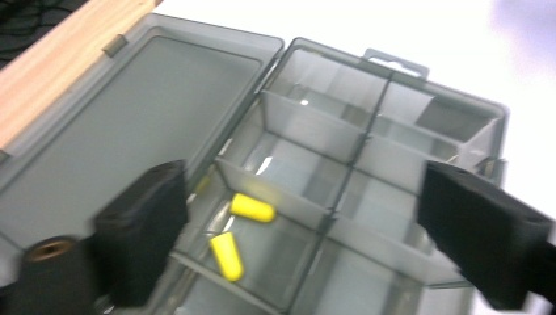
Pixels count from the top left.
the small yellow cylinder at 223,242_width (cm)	1.1
